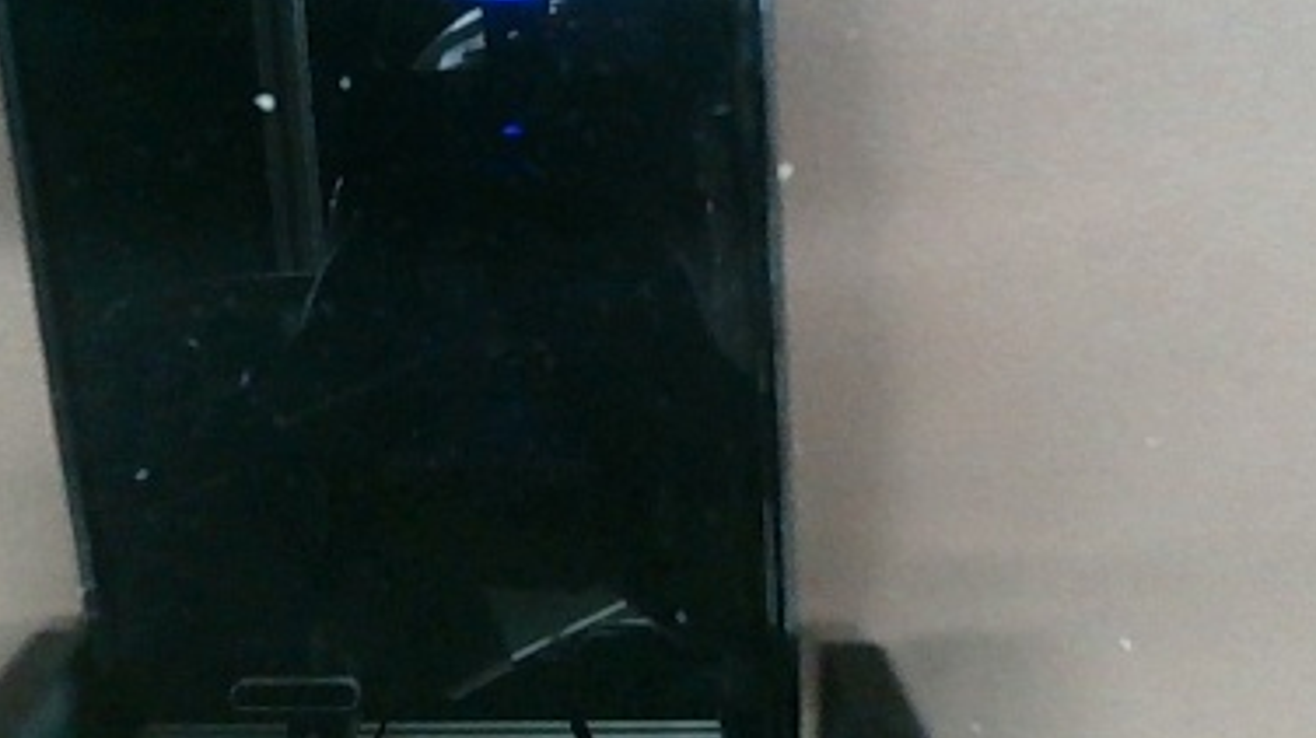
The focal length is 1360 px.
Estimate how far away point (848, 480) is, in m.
0.147
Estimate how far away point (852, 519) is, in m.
0.148
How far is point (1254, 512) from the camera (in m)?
0.149
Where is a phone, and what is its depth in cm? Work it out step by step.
Position in the image: (386, 43)
Opposite edges: (54, 407), (778, 369)
Size in pixels = sqrt((778 - 54)**2 + (407 - 369)**2) = 725 px
Real size ~ 6.9 cm
Depth = focal length * real size / size in pixels = 1360 * 6.9 / 725 = 12.9 cm
